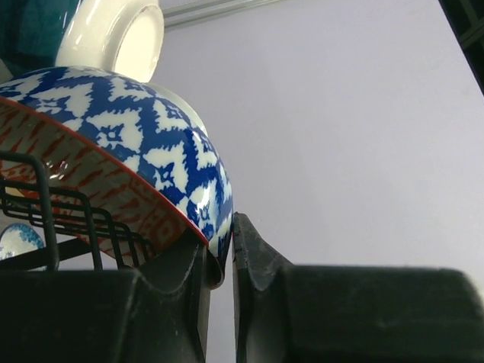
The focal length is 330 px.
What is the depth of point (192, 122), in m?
0.120
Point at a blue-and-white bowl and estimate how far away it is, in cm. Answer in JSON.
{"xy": [123, 149], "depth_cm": 9.3}
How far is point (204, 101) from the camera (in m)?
0.657
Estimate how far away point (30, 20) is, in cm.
13.3
